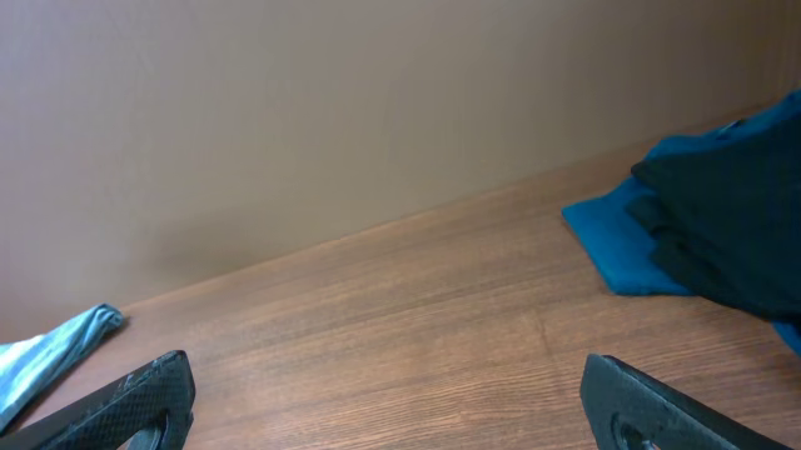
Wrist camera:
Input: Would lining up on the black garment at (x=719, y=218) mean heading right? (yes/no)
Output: yes
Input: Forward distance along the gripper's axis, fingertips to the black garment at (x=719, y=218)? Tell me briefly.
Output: About 21 centimeters, forward only.
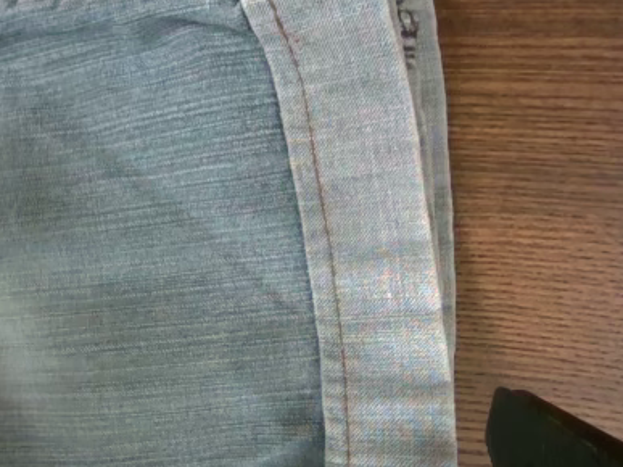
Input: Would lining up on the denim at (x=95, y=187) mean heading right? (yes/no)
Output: no
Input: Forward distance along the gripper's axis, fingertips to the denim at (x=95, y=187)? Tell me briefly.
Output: About 9 centimeters, forward only.
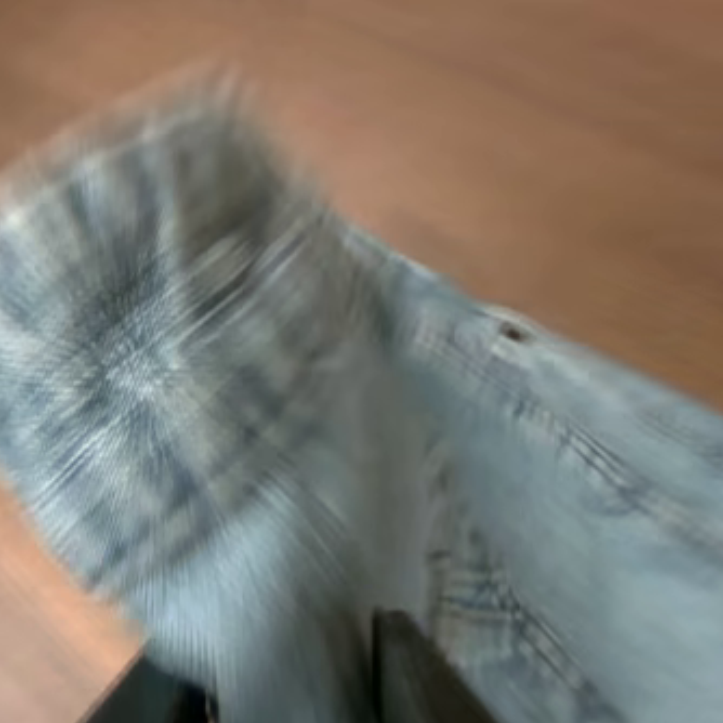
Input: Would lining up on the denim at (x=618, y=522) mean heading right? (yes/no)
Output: yes
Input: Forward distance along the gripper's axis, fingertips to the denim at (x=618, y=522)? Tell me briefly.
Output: About 11 centimeters, forward only.
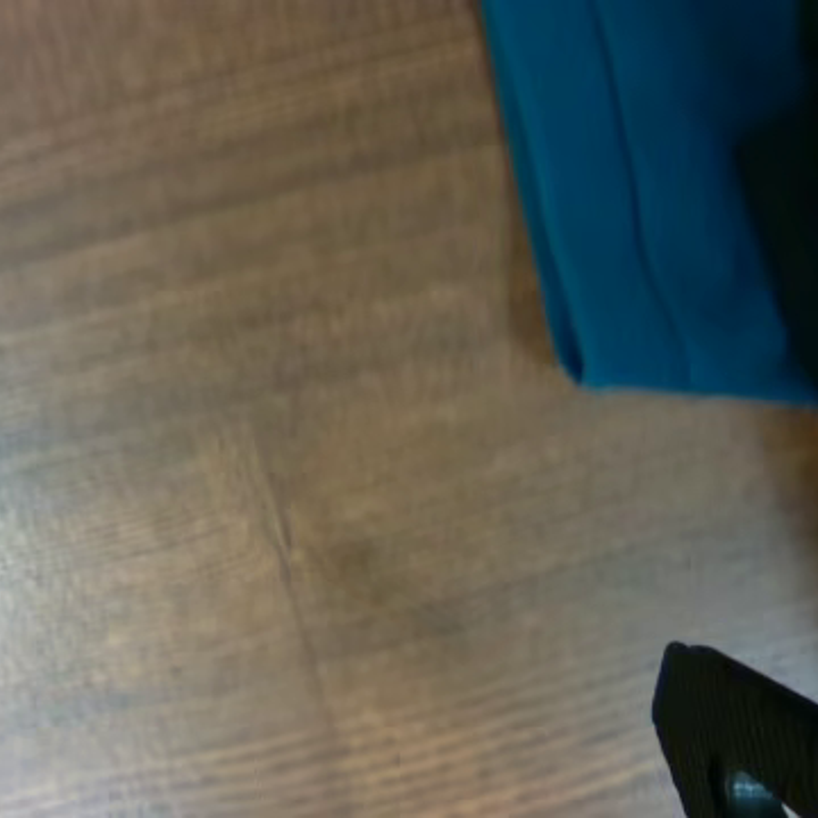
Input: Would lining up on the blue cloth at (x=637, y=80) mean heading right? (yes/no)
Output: yes
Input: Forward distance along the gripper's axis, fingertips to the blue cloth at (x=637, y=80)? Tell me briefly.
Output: About 9 centimeters, forward only.
